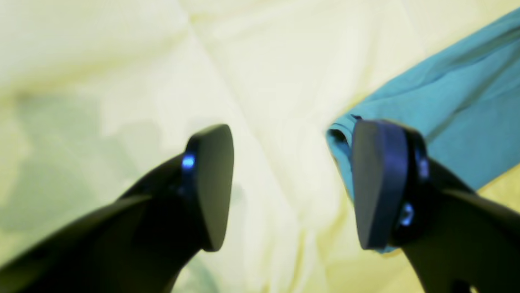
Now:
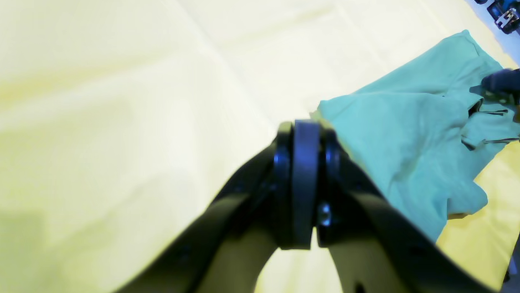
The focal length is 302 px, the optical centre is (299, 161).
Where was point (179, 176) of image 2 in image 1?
[351, 68]
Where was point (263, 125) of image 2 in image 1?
[410, 37]
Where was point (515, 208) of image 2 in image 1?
out of view
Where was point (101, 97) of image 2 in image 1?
[308, 3]
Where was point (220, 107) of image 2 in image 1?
[381, 18]
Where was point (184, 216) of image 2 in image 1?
[352, 96]
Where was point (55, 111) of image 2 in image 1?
[283, 11]
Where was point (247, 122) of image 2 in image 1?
[398, 33]
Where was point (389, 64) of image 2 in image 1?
out of view
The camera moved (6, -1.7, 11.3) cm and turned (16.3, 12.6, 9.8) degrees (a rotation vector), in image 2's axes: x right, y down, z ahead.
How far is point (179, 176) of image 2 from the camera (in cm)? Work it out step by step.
In image 1: (351, 68)
Lens distortion: small
With the camera's turn undone = (351, 68) rotated by (-16.3, -12.6, -9.8) degrees = (275, 156)
Parallax in x = 275 - 179 = 96 px
Pixels from centre = 275 - 299 = -24 px
Depth = (focal length * move right - pixels from centre * move ahead) / parallax = (302 * 6 - (-24) * 11.3) / 96 = (1812 - (-271.2)) / 96 = 2083.2 / 96 = 21.7 cm
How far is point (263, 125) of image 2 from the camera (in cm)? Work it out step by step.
In image 1: (410, 37)
Lens distortion: small
With the camera's turn undone = (410, 37) rotated by (-16.3, -12.6, -9.8) degrees = (321, 123)
Parallax in x = 321 - 263 = 58 px
Pixels from centre = 321 - 299 = 22 px
Depth = (focal length * move right - pixels from centre * move ahead) / parallax = (302 * 6 - 22 * 11.3) / 58 = (1812 - 248.6) / 58 = 1563.4 / 58 = 27.0 cm
